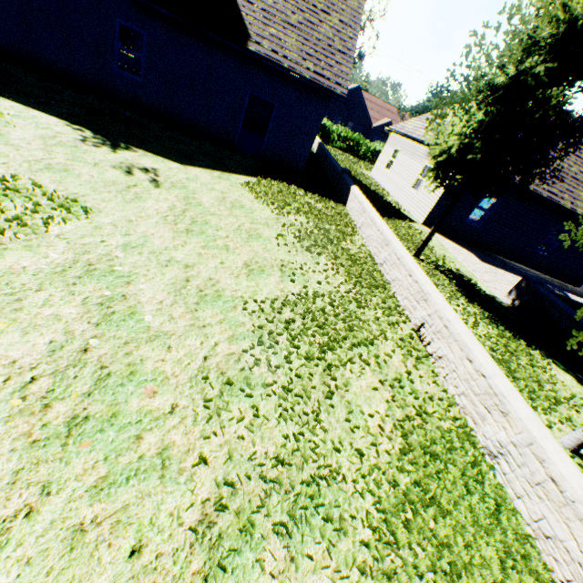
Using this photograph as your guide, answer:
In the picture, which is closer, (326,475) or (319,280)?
(326,475)

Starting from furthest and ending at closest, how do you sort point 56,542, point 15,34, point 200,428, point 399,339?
point 15,34 > point 399,339 > point 200,428 > point 56,542

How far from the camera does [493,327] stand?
25.4ft

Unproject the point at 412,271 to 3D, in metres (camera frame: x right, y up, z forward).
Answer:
(2.71, 0.44, 6.55)

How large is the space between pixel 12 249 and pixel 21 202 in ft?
4.23

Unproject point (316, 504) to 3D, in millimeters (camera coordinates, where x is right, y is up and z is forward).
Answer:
(228, -1938, 2656)

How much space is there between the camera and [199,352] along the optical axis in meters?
3.54

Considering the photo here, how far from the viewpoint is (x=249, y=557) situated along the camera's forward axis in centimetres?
223

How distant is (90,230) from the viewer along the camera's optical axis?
4590mm

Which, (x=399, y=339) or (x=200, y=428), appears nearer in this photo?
(x=200, y=428)

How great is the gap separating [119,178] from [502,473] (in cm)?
844

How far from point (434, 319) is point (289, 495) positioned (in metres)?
4.22

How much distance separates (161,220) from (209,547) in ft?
16.9

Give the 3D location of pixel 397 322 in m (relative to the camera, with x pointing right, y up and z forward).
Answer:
(2.15, -0.64, 5.89)

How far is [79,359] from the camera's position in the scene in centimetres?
293

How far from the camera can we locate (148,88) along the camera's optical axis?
37.6 ft

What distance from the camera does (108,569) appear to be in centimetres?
192

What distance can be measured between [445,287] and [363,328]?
489 centimetres

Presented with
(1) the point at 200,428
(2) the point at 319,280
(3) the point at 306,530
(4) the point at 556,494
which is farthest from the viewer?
(2) the point at 319,280

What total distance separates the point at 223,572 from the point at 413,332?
5007 millimetres

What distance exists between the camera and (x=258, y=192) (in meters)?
9.05

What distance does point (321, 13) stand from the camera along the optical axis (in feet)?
40.5

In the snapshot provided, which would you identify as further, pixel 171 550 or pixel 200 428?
pixel 200 428
